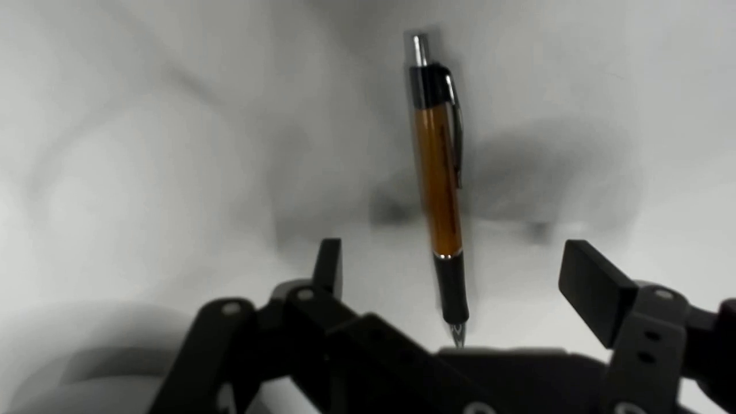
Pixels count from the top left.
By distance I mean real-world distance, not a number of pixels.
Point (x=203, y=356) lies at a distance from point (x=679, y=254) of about 8 inches.
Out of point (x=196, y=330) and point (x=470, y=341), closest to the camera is point (x=196, y=330).
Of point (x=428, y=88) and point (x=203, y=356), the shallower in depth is point (x=203, y=356).
